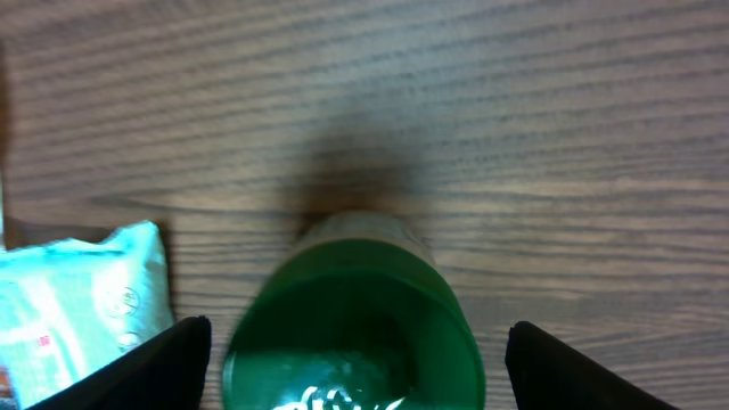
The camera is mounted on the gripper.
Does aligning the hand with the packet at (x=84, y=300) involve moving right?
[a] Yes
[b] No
b
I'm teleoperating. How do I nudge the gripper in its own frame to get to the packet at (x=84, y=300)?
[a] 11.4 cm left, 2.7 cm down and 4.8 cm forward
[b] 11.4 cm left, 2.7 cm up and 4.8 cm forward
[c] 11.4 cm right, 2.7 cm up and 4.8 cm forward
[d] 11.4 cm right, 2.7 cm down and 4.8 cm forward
a
